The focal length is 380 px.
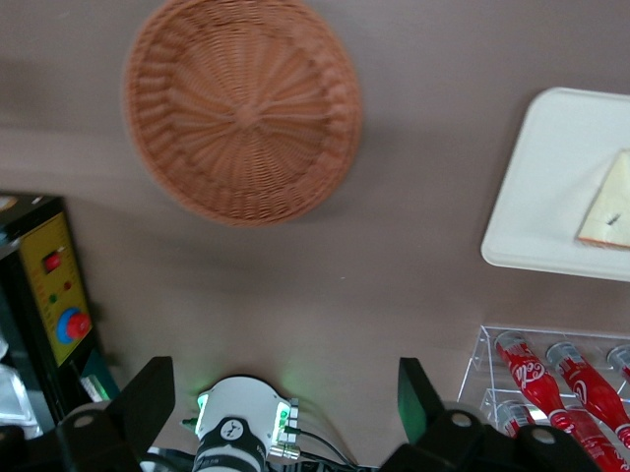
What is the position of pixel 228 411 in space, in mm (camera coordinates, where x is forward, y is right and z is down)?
(678, -158, 304)

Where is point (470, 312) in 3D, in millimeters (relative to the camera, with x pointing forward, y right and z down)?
(657, 263, 123)

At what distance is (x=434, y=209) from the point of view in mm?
576

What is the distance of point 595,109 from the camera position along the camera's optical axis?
50.2 cm

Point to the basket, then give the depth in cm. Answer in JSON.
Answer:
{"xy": [241, 109], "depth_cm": 51.1}

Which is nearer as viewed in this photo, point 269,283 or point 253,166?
point 253,166

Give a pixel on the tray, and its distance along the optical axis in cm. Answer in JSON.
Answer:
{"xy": [551, 176], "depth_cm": 54.5}

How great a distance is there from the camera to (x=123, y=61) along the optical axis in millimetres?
499

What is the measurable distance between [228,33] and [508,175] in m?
0.424

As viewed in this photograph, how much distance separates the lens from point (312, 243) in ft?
1.998

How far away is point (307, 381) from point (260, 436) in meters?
0.133

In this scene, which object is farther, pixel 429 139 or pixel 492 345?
pixel 492 345

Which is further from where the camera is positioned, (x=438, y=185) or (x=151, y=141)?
(x=438, y=185)

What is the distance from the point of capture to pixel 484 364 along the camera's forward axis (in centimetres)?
70.5

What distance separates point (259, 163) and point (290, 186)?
5.4 cm

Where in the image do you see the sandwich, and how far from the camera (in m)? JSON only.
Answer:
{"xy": [610, 202], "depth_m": 0.558}

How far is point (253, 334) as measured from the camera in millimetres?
700

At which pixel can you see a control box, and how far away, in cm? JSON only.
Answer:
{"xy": [50, 285], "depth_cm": 57.0}

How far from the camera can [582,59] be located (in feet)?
1.566

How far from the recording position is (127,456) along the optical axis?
0.277 ft

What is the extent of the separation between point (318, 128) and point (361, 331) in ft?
1.203
